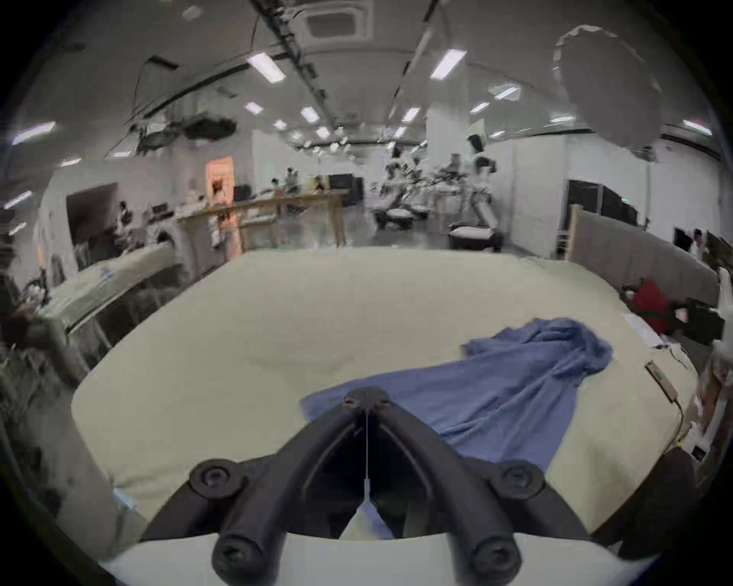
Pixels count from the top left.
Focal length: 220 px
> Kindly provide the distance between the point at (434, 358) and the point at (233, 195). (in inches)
About 100.6 inches apart.
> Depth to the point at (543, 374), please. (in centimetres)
It's 28.1 centimetres away.
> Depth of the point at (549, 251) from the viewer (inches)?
85.1 inches from the camera.
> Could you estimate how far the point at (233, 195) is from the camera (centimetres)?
Maybe 195.9 centimetres.
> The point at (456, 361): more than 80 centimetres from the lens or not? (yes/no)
No
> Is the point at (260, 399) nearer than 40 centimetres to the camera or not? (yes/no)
Yes
